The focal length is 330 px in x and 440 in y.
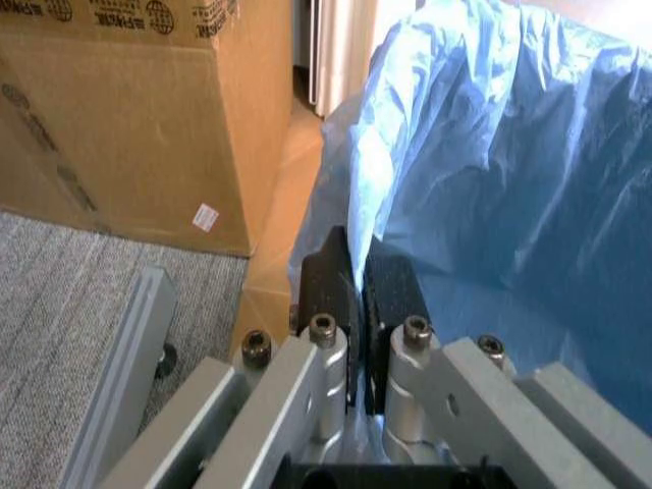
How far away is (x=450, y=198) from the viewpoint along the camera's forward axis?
0.204m

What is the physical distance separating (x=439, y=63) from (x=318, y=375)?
11.3cm

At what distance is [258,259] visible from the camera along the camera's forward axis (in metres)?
0.568

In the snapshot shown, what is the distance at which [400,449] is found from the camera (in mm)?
97

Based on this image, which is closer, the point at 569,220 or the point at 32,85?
the point at 569,220

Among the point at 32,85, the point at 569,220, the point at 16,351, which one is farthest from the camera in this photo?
the point at 16,351

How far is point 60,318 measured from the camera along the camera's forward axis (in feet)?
1.699

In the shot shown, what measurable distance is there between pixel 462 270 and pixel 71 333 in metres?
0.569

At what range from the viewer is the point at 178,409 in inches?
2.83

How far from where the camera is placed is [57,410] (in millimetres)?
458

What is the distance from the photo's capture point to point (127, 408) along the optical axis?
400 mm

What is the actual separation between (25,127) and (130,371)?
0.289 metres

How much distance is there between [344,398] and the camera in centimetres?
9.6

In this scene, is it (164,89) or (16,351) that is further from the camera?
(16,351)

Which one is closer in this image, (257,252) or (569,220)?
(569,220)

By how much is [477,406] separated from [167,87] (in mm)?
406

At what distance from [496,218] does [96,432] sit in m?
0.442

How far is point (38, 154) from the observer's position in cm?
47.0

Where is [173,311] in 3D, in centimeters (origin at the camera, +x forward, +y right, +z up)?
(52.1, -24.0, -7.7)

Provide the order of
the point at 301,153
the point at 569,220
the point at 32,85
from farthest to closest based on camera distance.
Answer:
the point at 301,153, the point at 32,85, the point at 569,220

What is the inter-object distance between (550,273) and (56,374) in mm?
620

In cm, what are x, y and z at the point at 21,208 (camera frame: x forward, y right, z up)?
(57.4, -53.4, 5.1)

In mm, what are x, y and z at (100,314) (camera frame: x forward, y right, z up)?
(524, -360, -81)
